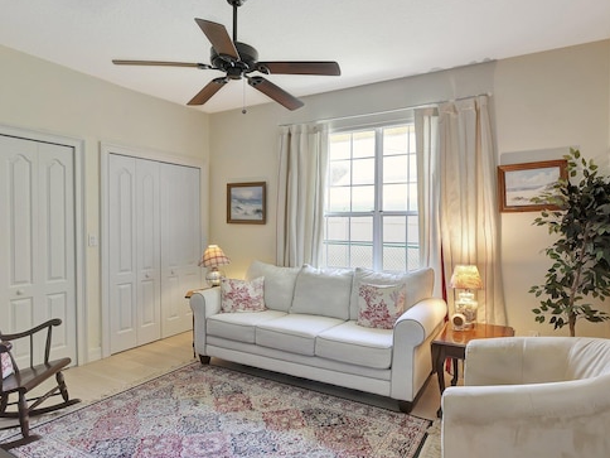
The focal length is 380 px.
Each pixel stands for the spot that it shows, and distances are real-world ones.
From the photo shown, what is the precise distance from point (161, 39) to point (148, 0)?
1.74ft

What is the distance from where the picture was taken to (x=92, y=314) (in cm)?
384

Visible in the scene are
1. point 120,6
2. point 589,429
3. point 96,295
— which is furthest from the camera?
point 96,295

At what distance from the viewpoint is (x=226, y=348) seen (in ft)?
11.4

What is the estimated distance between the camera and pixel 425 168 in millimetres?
3476

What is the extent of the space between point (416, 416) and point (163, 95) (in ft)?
13.1

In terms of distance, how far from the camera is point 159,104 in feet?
14.4

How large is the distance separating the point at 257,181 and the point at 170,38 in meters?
1.94

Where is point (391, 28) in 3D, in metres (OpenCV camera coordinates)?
(0.62, -1.44, 2.69)

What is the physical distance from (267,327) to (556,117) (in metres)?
2.90

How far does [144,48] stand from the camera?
310 centimetres

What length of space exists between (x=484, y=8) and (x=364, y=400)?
2.86 meters

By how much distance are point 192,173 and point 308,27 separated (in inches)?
104

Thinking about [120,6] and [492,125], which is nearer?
[120,6]

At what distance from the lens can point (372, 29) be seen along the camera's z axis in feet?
8.92

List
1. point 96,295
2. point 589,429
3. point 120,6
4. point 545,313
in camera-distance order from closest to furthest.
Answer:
point 589,429 → point 120,6 → point 545,313 → point 96,295

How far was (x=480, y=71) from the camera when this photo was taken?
324 centimetres

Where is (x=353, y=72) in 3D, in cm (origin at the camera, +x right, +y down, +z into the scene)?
(46, -146, 352)

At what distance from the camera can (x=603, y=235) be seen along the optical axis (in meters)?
2.42

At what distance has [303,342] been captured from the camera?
9.89 feet

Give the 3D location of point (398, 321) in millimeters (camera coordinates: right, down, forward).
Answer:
(674, 654, 2695)

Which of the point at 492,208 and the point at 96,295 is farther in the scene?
the point at 96,295

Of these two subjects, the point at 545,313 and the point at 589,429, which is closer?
the point at 589,429
